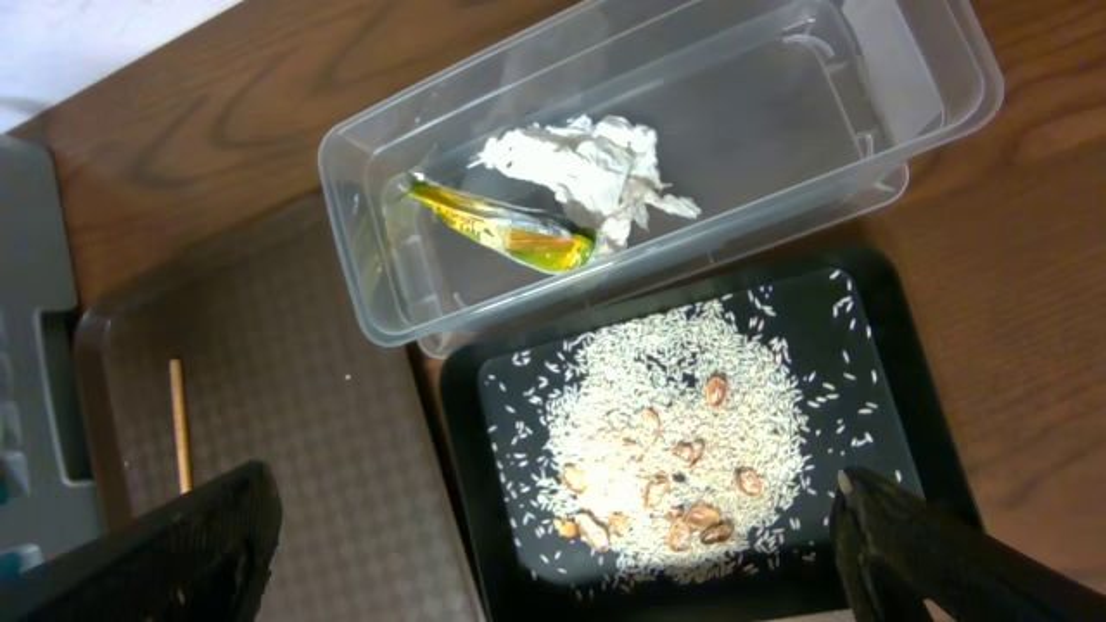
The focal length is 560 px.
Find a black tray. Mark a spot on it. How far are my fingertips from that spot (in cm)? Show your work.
Where the fingertips would meet: pixel (546, 514), depth ≈ 9.5 cm
Black tray: pixel (527, 590), depth ≈ 36.9 cm
Ahead = object depth - fingertip depth = 36.9 - 9.5 = 27.4 cm
Right of the fingertips ≈ -1.3 cm
Down from the fingertips ≈ 15.1 cm
Total distance = √(ahead² + right² + down²) = √(27.4² + (-1.3)² + 15.1²) = 31.3 cm
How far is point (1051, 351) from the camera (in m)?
0.31
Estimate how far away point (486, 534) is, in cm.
36.9
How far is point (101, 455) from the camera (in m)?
0.46
